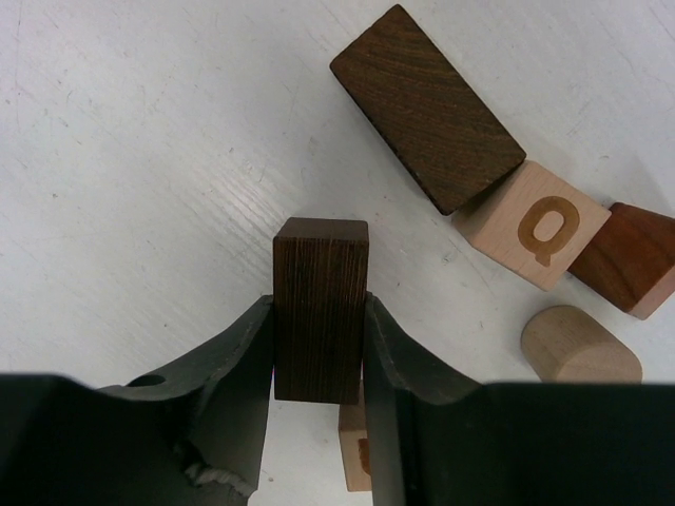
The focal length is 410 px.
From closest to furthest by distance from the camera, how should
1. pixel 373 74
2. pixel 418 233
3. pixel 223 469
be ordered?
pixel 223 469
pixel 373 74
pixel 418 233

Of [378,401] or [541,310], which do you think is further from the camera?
[541,310]

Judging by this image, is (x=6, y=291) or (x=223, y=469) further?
(x=6, y=291)

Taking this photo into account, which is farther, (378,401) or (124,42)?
(124,42)

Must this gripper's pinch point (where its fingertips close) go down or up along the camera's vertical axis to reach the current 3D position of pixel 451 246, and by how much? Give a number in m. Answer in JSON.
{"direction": "up", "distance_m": 0.021}

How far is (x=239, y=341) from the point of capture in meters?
0.098

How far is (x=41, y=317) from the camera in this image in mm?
173

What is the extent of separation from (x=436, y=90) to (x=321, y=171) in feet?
0.155

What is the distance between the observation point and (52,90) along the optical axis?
5.69 inches

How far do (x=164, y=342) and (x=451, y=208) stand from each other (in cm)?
12.8

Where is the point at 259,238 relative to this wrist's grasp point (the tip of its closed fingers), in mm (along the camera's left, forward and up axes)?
(23, 8, 24)

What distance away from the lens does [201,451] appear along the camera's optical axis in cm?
6.5

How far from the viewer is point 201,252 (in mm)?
160

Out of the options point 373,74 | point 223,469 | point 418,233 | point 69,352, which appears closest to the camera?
point 223,469

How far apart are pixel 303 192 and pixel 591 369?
0.378ft

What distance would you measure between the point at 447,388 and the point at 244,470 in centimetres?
5.4

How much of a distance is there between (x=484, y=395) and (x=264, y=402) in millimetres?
95

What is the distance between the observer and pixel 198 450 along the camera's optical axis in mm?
64

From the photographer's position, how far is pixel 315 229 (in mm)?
138

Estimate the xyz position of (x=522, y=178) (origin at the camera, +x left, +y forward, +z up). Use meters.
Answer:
(-0.053, 0.118, 0.023)

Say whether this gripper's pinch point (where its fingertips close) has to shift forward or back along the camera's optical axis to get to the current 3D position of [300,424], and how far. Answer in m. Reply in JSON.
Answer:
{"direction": "forward", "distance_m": 0.033}

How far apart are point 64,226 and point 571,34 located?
19.4cm

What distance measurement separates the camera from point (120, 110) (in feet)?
0.477

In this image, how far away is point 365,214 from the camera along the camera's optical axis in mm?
153

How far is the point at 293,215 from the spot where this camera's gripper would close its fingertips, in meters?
0.035

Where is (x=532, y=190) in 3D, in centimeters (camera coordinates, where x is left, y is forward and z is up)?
(-5.6, 11.9, 2.0)

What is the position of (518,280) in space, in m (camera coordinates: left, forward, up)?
(-0.069, 0.158, -0.008)
